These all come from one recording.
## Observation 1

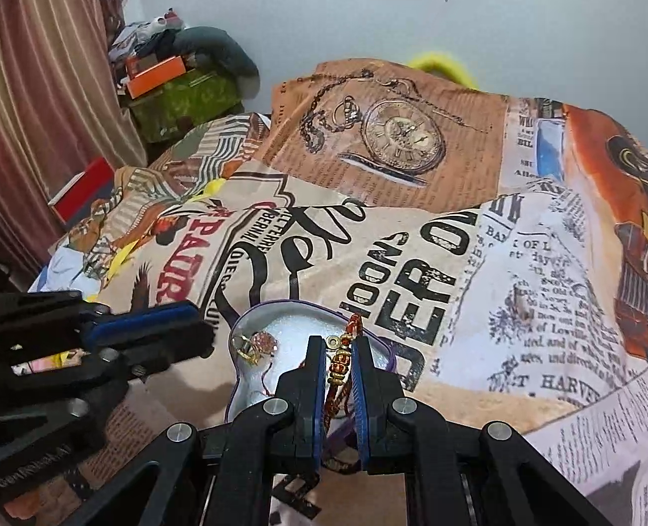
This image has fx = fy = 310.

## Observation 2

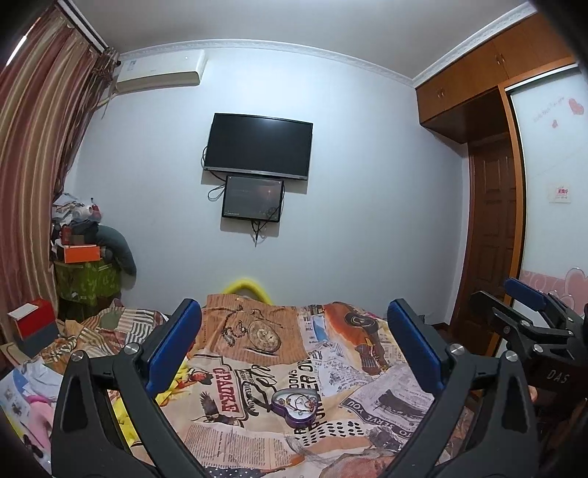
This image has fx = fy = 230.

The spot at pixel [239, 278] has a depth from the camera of 158.8 cm.
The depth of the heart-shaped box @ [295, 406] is 37.4 cm.
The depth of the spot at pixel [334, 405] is 38.6 cm.
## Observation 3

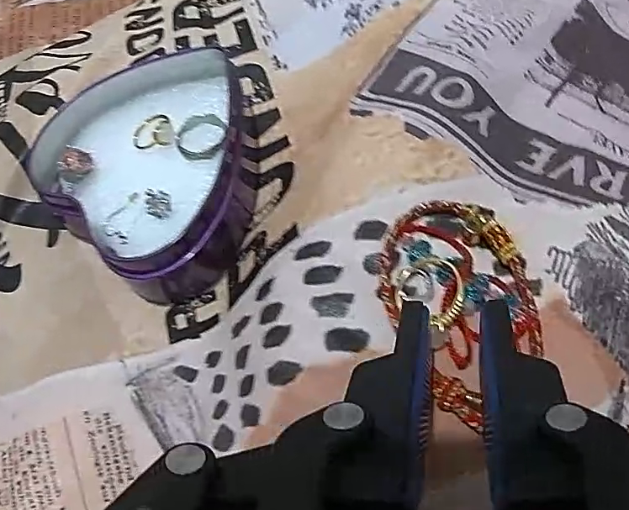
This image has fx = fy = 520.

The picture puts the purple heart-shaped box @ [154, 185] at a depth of 19.5 cm.
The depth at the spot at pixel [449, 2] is 20.7 cm.
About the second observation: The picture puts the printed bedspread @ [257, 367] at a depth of 55.5 cm.
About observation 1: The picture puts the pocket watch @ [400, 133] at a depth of 42.0 cm.
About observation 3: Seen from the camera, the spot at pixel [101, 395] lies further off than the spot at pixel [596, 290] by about 4.4 cm.
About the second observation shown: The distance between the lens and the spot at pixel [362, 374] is 51.1 cm.
